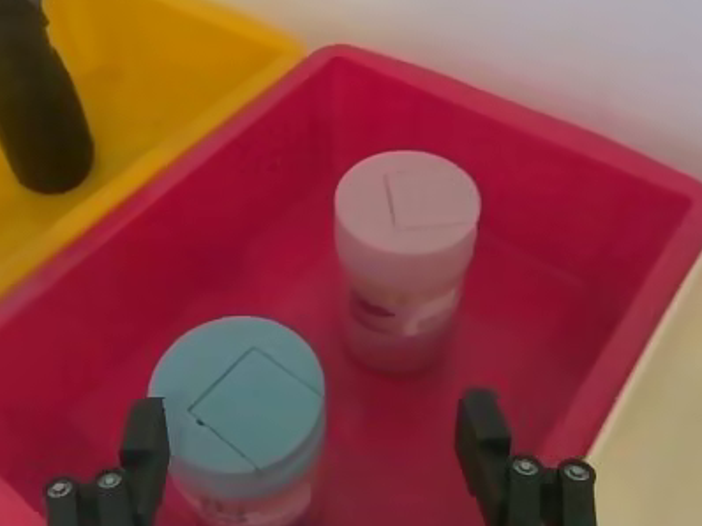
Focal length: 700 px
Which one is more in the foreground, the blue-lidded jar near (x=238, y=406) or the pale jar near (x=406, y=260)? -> the blue-lidded jar
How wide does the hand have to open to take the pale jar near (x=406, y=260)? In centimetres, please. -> around 4.4cm
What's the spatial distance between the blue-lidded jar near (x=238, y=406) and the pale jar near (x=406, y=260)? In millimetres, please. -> around 75mm
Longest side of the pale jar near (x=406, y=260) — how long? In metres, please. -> around 0.087m
